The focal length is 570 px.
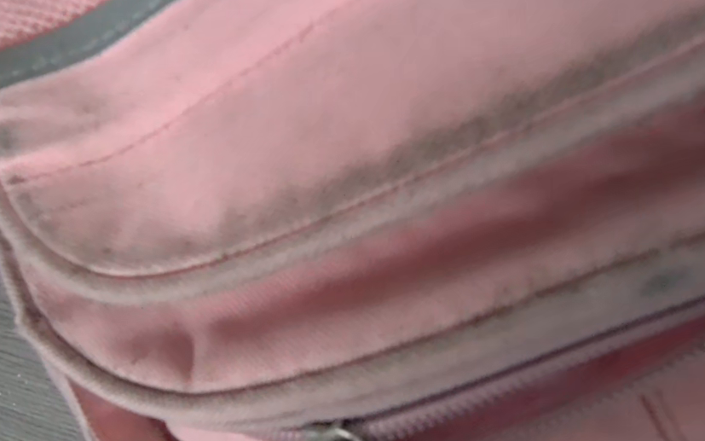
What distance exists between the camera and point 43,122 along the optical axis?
4.74 inches

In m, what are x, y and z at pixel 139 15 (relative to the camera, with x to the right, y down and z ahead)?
(-0.042, -0.037, 0.113)

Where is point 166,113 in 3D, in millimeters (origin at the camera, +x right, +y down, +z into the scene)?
(-38, -20, 114)

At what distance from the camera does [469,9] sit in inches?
3.66

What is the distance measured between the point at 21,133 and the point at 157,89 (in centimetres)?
3.3

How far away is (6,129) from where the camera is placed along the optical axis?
0.12 metres

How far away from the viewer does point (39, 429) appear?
0.23 meters

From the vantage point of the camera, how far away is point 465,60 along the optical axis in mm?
92

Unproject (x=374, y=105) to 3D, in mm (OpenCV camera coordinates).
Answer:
(3, -18, 97)

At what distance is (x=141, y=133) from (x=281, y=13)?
0.122 ft

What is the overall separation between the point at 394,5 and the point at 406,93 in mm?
14

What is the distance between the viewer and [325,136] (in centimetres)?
9.9

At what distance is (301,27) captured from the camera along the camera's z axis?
0.341 feet

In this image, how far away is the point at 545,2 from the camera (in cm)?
8.9

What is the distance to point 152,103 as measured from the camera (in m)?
0.12
